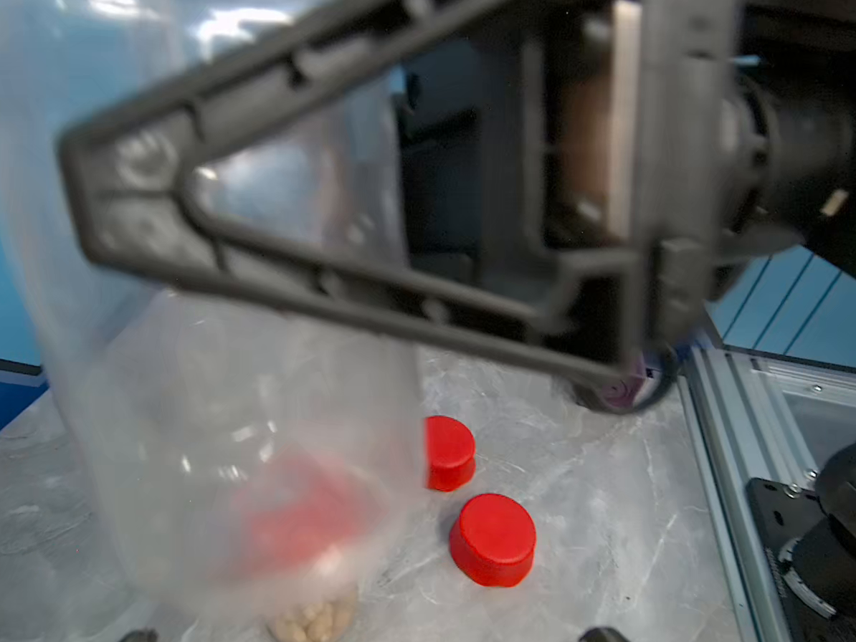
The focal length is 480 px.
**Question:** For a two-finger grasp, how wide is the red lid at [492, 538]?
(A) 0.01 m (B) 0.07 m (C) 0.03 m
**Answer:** B

